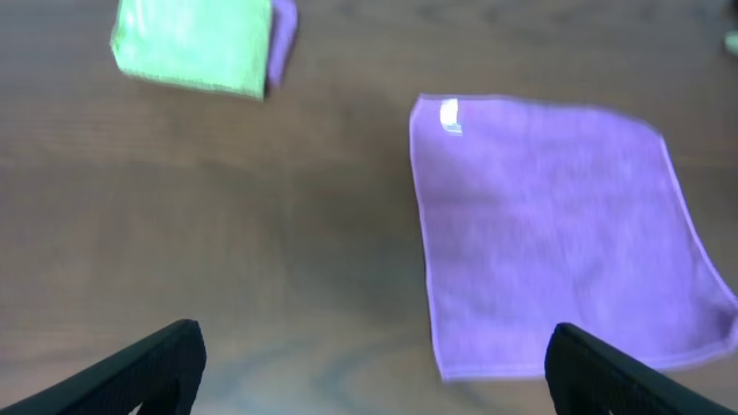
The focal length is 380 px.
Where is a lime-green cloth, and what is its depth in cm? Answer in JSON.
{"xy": [190, 44], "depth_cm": 39.6}
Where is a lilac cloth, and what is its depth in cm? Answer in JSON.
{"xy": [562, 241], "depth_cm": 38.5}
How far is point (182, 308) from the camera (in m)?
0.34
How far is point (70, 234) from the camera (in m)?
0.36
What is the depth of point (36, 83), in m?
0.43
